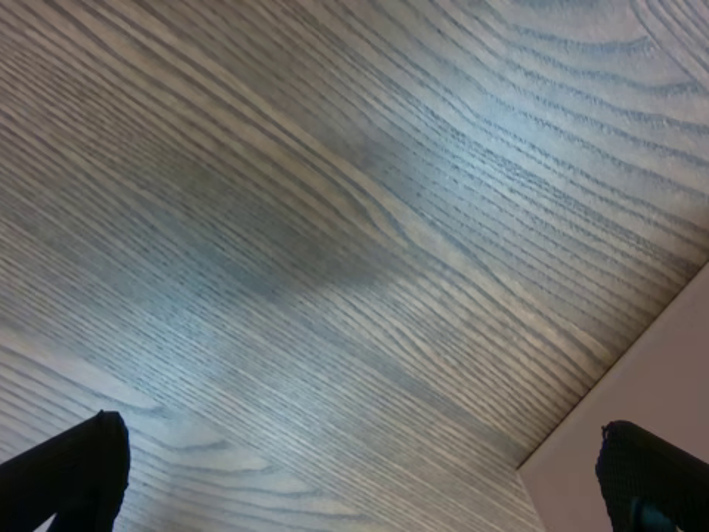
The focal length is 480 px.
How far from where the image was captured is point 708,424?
0.627 feet

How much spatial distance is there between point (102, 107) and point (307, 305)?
0.127 m

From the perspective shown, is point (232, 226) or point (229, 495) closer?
point (232, 226)

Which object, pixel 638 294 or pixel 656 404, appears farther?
pixel 638 294

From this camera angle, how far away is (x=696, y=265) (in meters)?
0.239

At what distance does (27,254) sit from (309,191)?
0.137 m

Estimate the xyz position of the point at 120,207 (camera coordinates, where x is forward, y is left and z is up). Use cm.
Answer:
(22.3, 10.8, 2.7)

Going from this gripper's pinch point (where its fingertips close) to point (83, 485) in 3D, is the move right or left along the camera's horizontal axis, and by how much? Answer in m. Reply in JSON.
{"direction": "left", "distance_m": 0.048}

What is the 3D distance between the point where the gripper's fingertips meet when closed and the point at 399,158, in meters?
0.150

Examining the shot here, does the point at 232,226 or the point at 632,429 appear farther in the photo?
the point at 232,226

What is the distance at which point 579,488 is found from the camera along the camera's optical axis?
0.747 ft

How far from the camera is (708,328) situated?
8.53 inches

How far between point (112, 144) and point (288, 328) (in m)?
0.117

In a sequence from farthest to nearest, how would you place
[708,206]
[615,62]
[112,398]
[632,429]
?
1. [112,398]
2. [708,206]
3. [615,62]
4. [632,429]

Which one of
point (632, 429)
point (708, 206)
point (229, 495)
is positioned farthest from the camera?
point (229, 495)

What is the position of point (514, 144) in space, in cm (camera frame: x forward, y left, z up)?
(21.8, -7.4, 5.6)

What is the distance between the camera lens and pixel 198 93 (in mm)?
209

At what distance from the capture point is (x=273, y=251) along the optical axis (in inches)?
9.12

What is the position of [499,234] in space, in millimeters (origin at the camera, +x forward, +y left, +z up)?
(231, -71, 15)

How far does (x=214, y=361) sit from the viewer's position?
0.818ft

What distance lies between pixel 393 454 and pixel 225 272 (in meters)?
0.139

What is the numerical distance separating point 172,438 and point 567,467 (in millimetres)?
211

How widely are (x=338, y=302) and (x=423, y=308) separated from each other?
0.140 ft

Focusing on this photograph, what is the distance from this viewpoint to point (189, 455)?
0.880 ft

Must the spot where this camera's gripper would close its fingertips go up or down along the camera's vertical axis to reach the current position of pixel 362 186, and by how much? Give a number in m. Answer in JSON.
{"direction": "up", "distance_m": 0.071}

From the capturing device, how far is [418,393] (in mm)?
259

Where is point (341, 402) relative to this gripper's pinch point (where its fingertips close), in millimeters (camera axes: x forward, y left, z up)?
(164, 8, -40)
